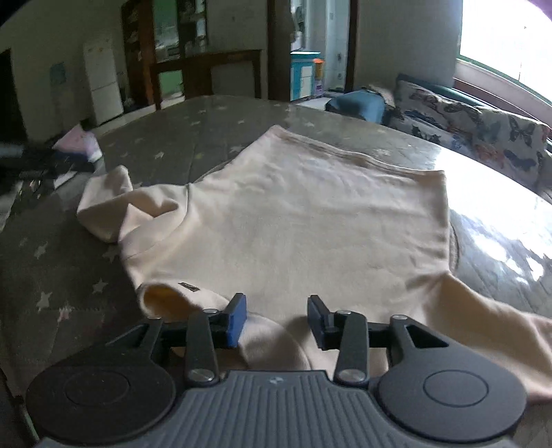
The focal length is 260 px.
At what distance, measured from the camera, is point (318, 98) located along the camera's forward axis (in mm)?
3372

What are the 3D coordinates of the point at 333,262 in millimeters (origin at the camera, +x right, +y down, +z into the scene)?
(47, 19, 209)

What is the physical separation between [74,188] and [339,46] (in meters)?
4.660

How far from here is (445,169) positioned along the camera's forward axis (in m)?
0.353

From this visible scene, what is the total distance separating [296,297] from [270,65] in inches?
100.66

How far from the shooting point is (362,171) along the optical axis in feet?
1.088

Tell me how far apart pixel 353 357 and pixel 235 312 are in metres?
0.062

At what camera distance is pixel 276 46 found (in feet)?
6.284

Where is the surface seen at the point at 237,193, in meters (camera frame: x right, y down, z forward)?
(-0.043, -0.051, 0.284)

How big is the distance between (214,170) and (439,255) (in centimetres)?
29.3

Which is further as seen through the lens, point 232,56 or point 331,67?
point 331,67

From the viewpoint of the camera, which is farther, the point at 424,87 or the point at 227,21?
the point at 227,21

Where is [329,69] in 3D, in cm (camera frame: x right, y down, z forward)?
(91.6, -292.0, 362.5)

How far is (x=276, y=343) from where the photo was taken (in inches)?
5.40

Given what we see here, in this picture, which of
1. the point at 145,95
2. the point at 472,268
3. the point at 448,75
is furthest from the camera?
the point at 145,95

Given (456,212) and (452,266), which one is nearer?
(452,266)

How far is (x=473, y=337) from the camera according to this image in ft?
0.454

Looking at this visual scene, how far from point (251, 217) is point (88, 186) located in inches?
10.15

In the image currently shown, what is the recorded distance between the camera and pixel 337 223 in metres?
0.245

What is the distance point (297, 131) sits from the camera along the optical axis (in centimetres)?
43.7

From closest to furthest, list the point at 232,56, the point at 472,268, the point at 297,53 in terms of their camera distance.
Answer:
the point at 472,268, the point at 232,56, the point at 297,53

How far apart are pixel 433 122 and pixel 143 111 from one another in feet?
12.733

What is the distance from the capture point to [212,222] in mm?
248
